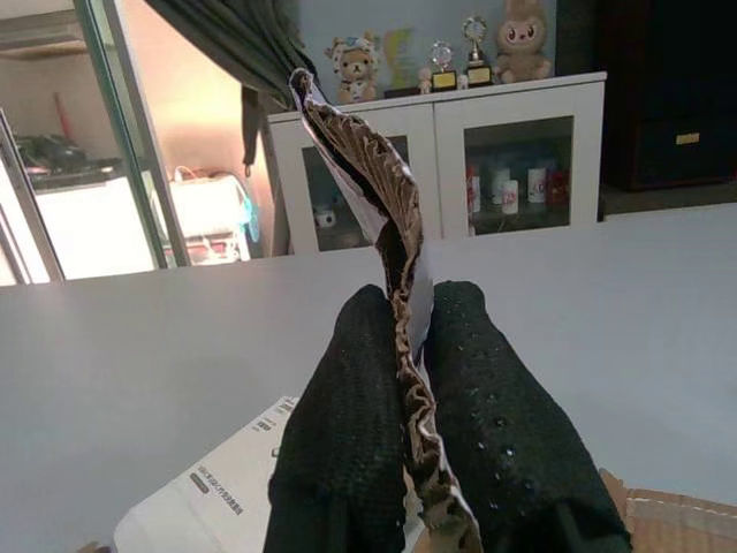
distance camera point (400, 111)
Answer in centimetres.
It's about 94.8 centimetres away.
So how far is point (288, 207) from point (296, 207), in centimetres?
Estimated: 1.7 centimetres.
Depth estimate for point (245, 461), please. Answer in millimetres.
It's about 226 millimetres away.
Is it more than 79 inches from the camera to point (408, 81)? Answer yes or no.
No.
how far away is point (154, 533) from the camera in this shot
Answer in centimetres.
Roughly 20.2 centimetres from the viewpoint.
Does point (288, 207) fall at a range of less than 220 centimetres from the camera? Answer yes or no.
Yes.
